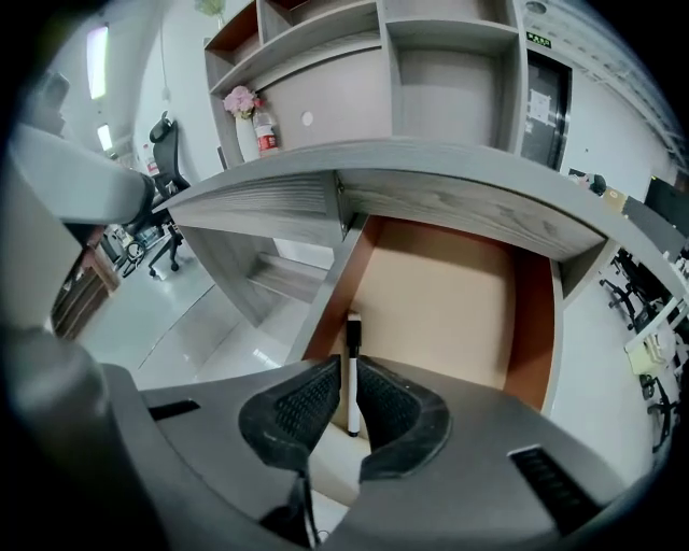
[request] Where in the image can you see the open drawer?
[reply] (453, 290)
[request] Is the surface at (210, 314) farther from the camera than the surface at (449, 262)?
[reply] yes
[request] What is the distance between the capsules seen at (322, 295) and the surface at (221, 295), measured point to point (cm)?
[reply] can't see any capsules
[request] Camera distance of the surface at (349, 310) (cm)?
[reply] roughly 16.0 centimeters
